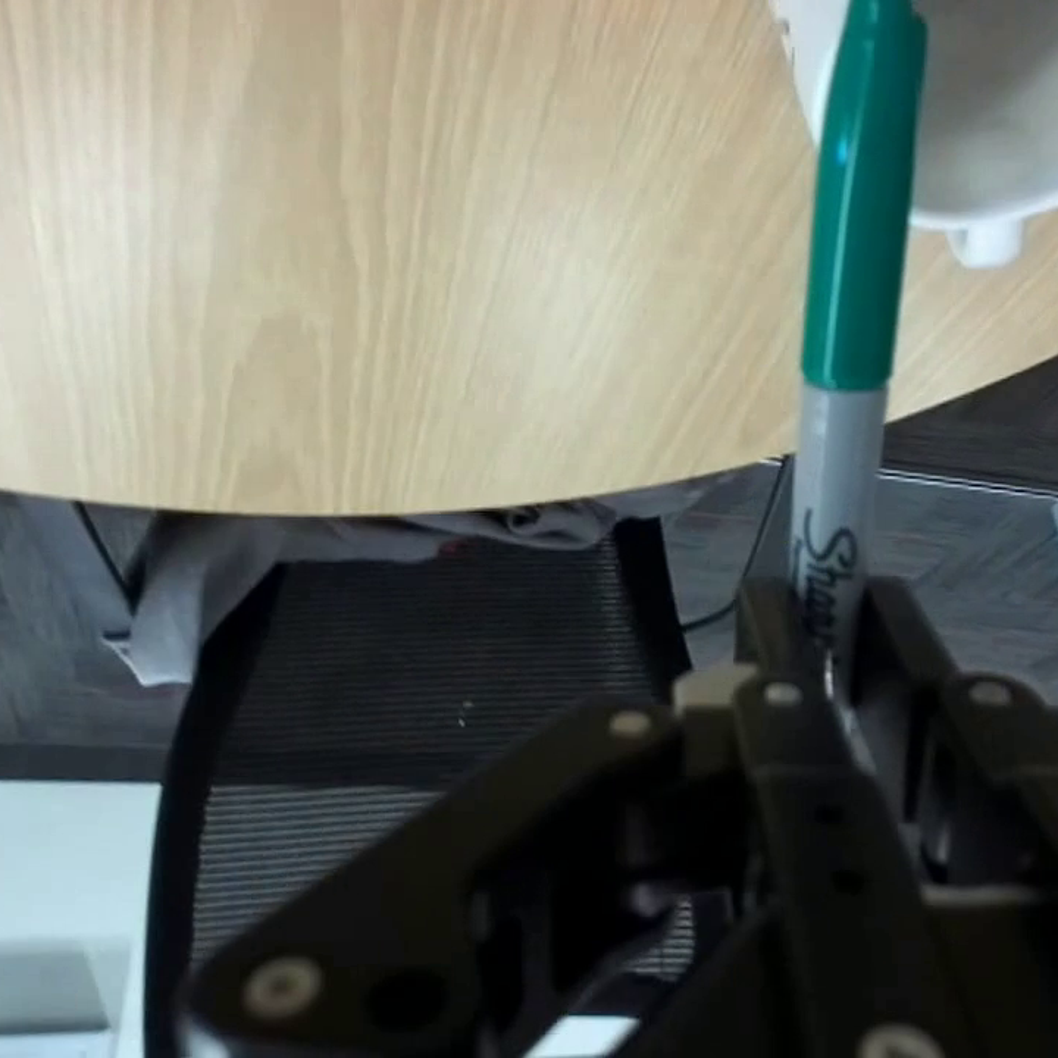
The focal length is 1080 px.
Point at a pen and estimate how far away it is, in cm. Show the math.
Location: (867, 141)
Edge pixels: (803, 344), (893, 352)
Span in the image = sqrt((893 - 803)^2 + (352 - 344)^2) = 90 px
Physical span ≈ 1.3 cm
Depth = focal length * physical span / span in the image = 1080 * 1.3 / 90 = 15.6 cm
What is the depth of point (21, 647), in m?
2.16
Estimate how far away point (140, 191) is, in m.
0.36
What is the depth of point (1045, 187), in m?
0.27
